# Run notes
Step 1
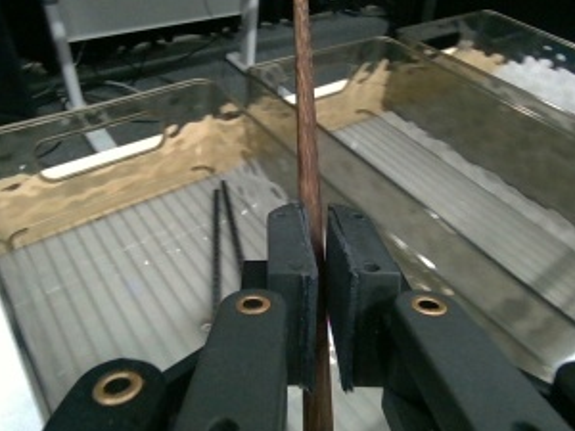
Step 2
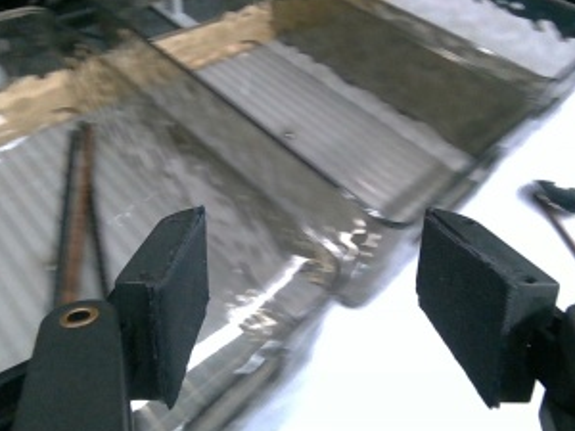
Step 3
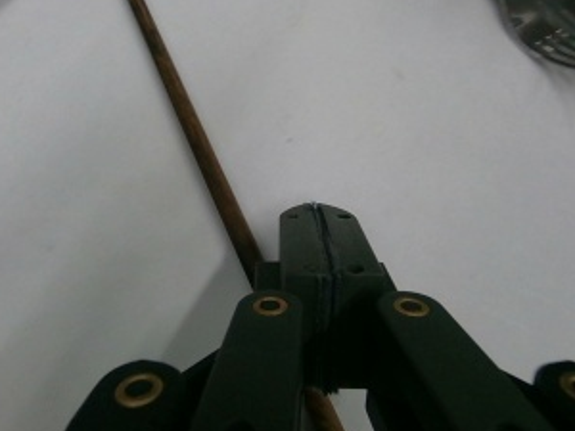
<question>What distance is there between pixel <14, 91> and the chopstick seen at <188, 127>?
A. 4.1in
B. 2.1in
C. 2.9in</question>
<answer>B</answer>
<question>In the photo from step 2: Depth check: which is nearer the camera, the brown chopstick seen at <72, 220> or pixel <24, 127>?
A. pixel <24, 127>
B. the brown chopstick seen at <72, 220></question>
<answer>B</answer>
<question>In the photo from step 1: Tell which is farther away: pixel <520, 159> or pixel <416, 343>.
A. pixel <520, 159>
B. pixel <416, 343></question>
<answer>A</answer>
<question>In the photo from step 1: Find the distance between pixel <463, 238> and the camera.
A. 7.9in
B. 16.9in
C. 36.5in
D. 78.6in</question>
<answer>A</answer>
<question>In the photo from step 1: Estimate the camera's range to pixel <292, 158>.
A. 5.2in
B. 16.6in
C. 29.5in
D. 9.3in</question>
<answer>D</answer>
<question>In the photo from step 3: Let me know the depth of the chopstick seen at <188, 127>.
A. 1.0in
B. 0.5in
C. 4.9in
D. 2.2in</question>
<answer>C</answer>
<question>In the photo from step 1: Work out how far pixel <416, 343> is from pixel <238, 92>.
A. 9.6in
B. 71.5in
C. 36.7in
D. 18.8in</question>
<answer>A</answer>
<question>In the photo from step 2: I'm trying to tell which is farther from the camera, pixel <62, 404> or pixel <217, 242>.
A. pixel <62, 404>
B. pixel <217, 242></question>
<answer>B</answer>
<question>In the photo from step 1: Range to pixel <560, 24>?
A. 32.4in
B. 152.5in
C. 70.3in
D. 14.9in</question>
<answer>A</answer>
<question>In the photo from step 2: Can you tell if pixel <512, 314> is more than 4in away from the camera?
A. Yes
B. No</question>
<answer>B</answer>
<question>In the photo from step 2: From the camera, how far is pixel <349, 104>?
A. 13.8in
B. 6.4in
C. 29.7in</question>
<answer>A</answer>
